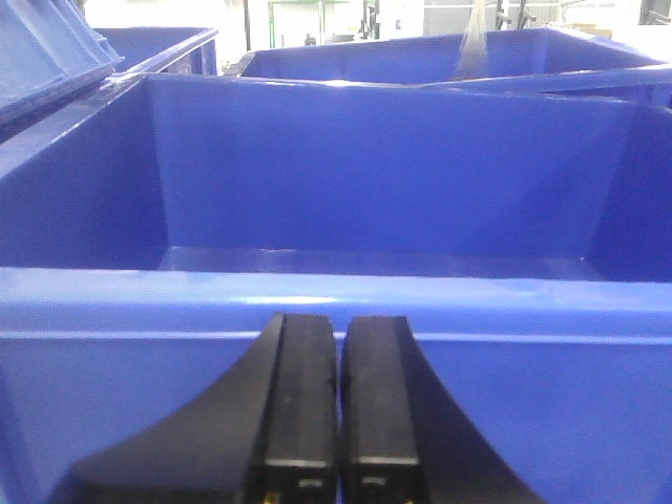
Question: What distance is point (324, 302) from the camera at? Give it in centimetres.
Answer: 13.4 cm

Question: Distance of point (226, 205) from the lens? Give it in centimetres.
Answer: 50.6 cm

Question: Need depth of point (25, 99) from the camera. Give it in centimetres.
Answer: 31.6 cm

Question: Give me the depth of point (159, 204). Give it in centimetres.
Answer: 45.0 cm

